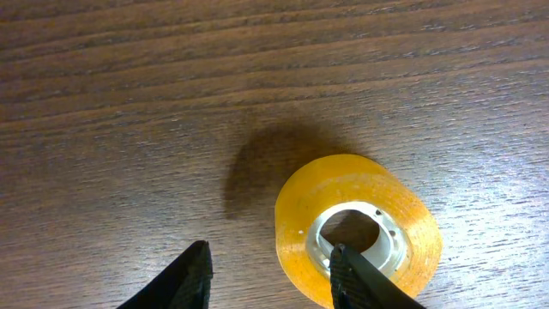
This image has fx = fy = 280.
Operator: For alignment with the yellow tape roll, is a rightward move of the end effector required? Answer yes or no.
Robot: yes
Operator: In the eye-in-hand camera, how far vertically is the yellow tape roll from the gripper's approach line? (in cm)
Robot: Target offset 2.8 cm up.
